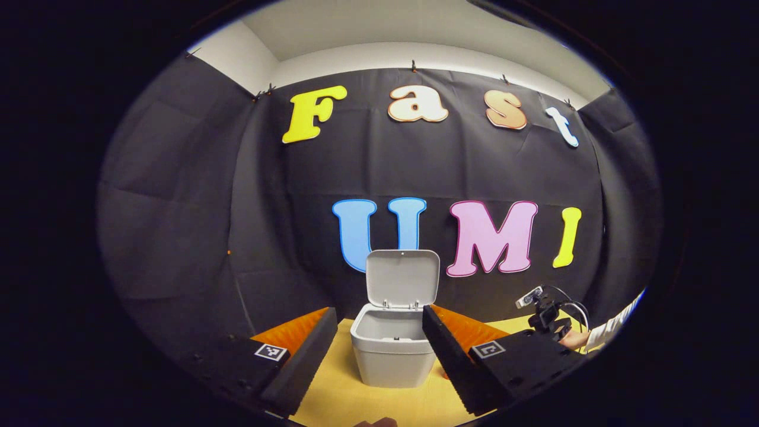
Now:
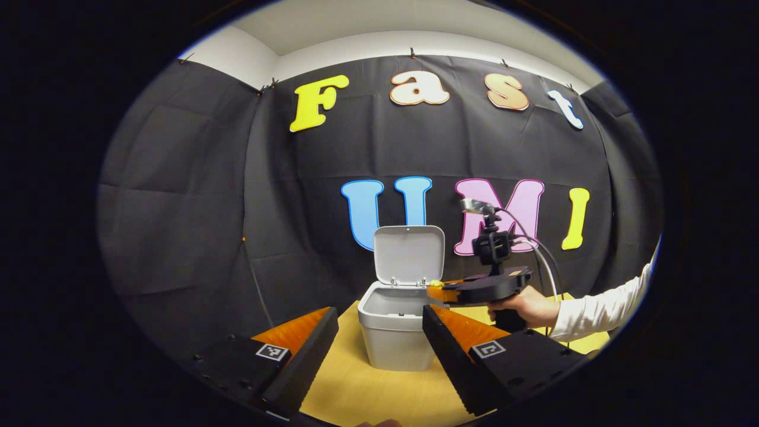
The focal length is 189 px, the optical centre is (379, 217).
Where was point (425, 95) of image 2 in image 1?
[424, 111]
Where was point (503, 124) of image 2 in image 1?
[500, 144]
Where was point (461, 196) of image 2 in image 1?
[455, 218]
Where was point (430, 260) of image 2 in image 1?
[424, 285]
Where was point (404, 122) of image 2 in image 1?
[401, 139]
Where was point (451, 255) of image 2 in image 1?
[444, 278]
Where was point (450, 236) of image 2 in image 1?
[444, 260]
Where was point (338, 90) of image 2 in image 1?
[335, 101]
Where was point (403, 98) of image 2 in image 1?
[401, 114]
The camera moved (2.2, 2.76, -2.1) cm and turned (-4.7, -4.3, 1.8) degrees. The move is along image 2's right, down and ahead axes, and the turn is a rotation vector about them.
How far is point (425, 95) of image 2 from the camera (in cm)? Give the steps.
Match in image 1: (424, 111)
Lens distortion: too large to triangulate
Estimated depth ≈ 58.8 cm
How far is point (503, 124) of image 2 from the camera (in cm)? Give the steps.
Match in image 1: (500, 144)
Lens distortion: too large to triangulate
Estimated depth ≈ 52.9 cm
